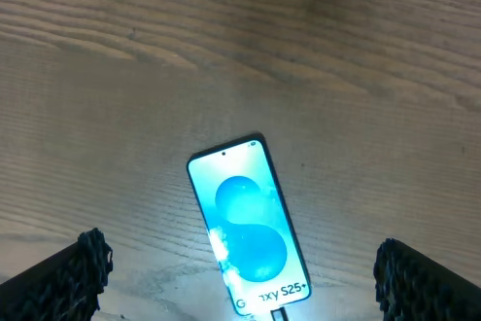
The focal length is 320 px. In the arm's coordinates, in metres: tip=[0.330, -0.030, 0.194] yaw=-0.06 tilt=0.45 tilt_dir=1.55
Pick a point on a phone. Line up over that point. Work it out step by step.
Phone: pixel (235, 185)
Going straight down, the gripper lands at: (244, 180)
Error right in the picture ≈ -0.009 m
Error up in the picture ≈ -0.004 m
Picture right, in the arm's axes = (cos(yaw), sin(yaw)) = (cos(-0.06), sin(-0.06)) = (0.998, -0.060)
Picture up, in the arm's axes = (-sin(yaw), cos(yaw)) = (0.060, 0.998)
Move = error right × picture right + error up × picture up = -0.009 × (0.998, -0.060) + (-0.004) × (0.060, 0.998) = (-0.009, -0.003) m
New position = tip + move = (0.330, -0.030) + (-0.009, -0.003) = (0.321, -0.033) m
Length of the move = √((-0.009)² + (-0.003)²) = 0.009 m
Already lined up (within 0.02 m)? 0.009 < 0.02, so yes
